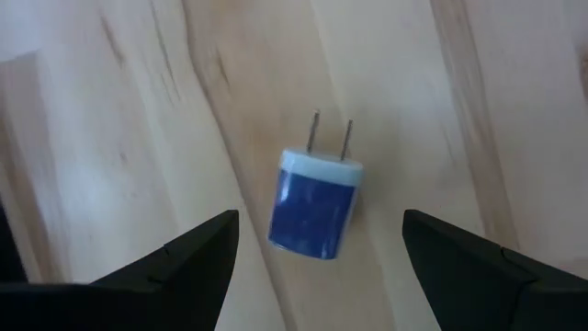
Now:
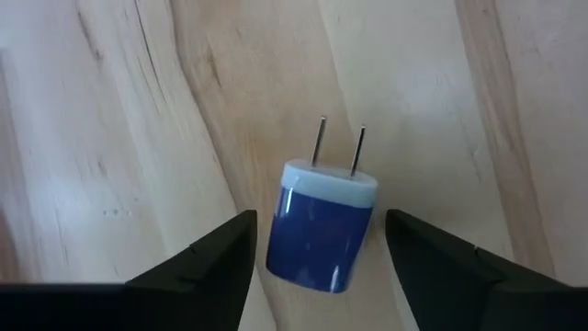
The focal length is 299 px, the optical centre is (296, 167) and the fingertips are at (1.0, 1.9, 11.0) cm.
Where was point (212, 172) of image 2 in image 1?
[221, 160]
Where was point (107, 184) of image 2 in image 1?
[128, 172]
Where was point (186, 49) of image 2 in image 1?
[197, 52]
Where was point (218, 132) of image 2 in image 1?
[225, 125]
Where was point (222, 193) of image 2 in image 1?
[229, 179]
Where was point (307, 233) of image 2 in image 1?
[304, 208]
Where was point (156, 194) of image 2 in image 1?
[171, 181]
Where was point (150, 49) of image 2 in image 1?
[166, 52]
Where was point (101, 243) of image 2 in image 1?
[122, 226]
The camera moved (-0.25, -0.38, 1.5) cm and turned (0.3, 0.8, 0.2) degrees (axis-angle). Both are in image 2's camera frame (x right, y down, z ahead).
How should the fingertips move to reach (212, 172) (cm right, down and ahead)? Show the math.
Match in image 1: (221, 160)
Lens distortion: small
With the camera's turn undone = (221, 160) rotated by (-0.3, -0.8, -0.2) degrees = (217, 162)
Shift in y = 162 - 172 = -10 px
Pixels from centre = 162 - 167 = -5 px
Depth = (focal length * move down - pixels from centre * move ahead) / shift = (299 * (-0.38) - (-5) * 1.5) / (-10) = (-113.62 - (-7.5)) / (-10) = -106.12 / (-10) = 10.6 cm
Right of the camera = (x - centre x) * depth / focal length = (212 - 296) * 10.6 / 299 = -3.0 cm
Down from the camera = (y - centre y) * depth / focal length = (172 - 167) * 10.6 / 299 = 0.2 cm
From the fingertips = (right, down, depth) - fingertips = (-3.0, 0.2, 10.6) - (1.0, 1.9, 11.0) = (-4.0, -1.7, -0.4) cm
Between the fingers? maybe
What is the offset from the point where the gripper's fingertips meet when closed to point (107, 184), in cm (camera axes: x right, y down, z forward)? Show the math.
Match in image 1: (128, 172)
Lens distortion: small, but the parallax is too slight for a reliable depth
Depth ≈ 12.3 cm
Right of the camera = (x - centre x) * depth / focal length = (107 - 296) * 12.3 / 299 = -7.8 cm
Down from the camera = (y - centre y) * depth / focal length = (184 - 167) * 12.3 / 299 = 0.7 cm
From the fingertips = (right, down, depth) - fingertips = (-7.8, 0.7, 12.3) - (1.0, 1.9, 11.0) = (-8.8, -1.2, 1.3) cm
Between the fingers? no
